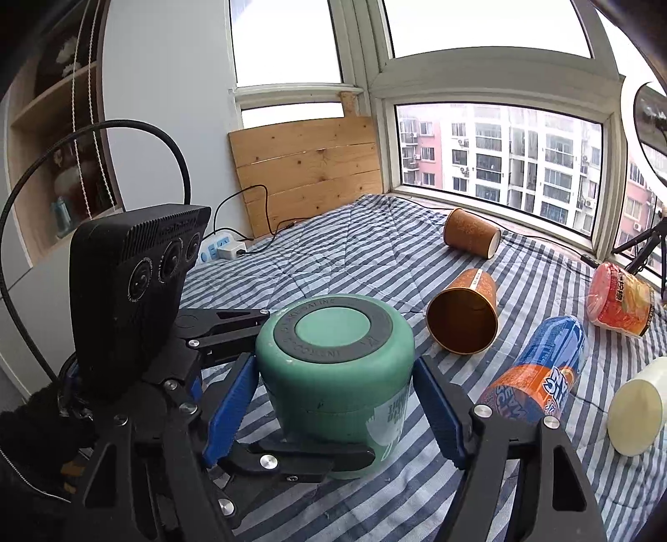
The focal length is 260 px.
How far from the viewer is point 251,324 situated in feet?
0.568

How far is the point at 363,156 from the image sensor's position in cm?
72.9

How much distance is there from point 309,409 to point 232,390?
31 mm

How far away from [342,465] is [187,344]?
10.1 cm

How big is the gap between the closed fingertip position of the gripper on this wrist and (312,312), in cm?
2.8

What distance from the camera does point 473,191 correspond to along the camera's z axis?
0.640 meters

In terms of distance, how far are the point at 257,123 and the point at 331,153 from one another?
228 millimetres

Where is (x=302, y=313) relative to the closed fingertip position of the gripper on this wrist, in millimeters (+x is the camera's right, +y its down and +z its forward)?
(-17, -24, 3)

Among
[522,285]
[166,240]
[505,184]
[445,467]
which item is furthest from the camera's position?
[505,184]

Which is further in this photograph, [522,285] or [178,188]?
[178,188]

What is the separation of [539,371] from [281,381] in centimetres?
17.4

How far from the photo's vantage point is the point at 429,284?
346 millimetres

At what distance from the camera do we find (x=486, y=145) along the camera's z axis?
0.530 meters

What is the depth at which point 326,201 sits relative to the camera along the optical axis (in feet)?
2.336

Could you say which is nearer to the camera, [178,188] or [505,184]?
[178,188]

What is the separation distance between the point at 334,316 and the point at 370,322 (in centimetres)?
1.9

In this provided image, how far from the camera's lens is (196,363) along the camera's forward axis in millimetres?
111

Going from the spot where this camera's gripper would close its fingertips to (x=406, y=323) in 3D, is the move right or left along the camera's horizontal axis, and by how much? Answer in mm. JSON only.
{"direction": "right", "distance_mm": 33}

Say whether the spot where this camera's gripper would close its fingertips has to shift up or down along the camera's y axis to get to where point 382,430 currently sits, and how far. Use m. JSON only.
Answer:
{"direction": "down", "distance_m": 0.030}

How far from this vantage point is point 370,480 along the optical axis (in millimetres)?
148

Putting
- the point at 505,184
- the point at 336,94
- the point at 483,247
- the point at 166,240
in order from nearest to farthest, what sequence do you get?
the point at 166,240
the point at 483,247
the point at 505,184
the point at 336,94

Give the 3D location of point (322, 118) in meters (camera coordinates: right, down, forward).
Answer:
(-0.032, -0.476, 0.606)

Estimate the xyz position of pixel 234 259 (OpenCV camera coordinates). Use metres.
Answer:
(-0.214, -0.064, 0.520)

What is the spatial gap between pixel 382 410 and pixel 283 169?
2.091 feet

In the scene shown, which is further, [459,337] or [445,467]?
[459,337]

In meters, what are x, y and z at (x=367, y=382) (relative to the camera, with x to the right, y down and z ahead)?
(0.012, 0.035, 0.092)

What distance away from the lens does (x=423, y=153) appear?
71.0cm
